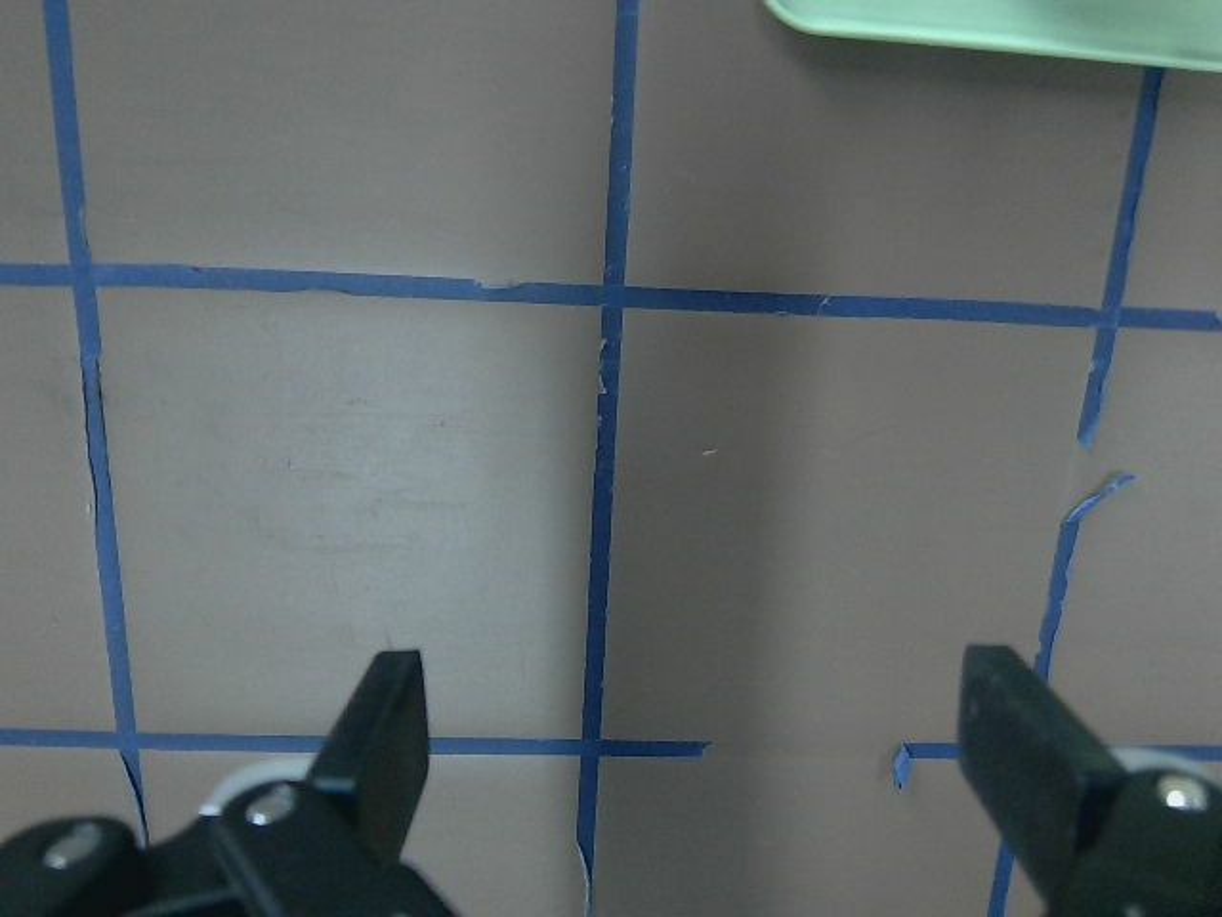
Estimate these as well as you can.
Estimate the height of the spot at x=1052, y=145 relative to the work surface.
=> about 0.0cm
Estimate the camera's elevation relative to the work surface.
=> about 41.8cm
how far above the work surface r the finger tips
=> about 27.4cm
